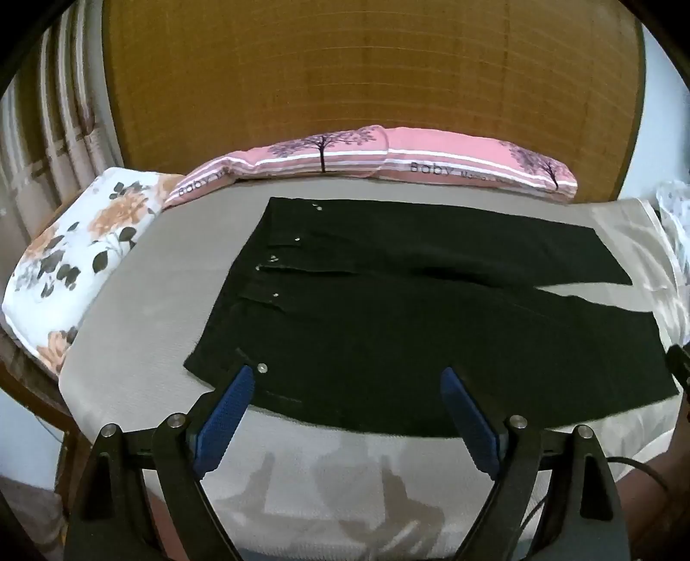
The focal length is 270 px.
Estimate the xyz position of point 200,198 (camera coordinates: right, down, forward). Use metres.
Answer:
(-0.363, -0.233, 0.559)

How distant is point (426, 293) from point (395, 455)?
194 mm

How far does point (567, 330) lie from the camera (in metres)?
0.267

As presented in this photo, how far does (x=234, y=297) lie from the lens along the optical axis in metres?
0.317

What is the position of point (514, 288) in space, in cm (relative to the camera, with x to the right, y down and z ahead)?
(23.9, -0.6, 32.2)

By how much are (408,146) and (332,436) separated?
0.545 metres

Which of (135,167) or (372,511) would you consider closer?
(372,511)

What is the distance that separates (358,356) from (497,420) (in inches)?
7.79

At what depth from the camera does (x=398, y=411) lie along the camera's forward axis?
0.730 feet

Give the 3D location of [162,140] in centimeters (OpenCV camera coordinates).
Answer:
(-64.5, -53.6, 65.1)

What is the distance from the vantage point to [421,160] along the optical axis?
1.638 ft

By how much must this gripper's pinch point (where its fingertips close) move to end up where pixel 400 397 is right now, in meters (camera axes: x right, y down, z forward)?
(0.052, 0.064, 0.101)

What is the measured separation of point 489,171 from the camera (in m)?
0.491

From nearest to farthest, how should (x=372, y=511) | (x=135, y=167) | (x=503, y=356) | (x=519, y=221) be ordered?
1. (x=372, y=511)
2. (x=503, y=356)
3. (x=519, y=221)
4. (x=135, y=167)

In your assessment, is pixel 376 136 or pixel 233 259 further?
pixel 376 136

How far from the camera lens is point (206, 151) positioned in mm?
697

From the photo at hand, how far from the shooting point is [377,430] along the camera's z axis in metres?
0.212

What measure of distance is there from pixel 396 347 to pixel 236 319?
0.182 m

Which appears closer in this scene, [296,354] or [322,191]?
[296,354]

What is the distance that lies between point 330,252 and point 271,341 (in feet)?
0.497

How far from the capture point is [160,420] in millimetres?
215

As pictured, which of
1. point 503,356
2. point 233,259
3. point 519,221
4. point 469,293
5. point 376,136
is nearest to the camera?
point 503,356

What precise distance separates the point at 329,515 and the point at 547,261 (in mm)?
479

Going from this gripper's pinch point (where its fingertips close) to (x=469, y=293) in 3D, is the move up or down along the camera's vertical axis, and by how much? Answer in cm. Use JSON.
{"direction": "up", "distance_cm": 3.3}

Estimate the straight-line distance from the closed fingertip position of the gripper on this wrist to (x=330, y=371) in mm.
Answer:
128

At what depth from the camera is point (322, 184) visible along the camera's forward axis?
0.544 metres

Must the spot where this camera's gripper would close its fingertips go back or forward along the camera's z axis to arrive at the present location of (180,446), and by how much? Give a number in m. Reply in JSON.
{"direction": "back", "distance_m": 0.073}
